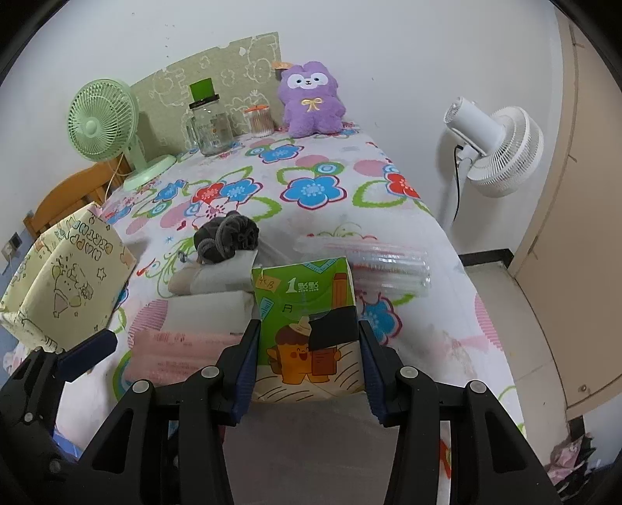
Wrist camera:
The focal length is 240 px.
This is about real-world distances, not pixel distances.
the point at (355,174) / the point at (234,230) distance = 0.195 m
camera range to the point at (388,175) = 0.299 m
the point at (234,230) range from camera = 0.193 m
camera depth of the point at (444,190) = 0.726 m
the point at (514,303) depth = 0.845 m
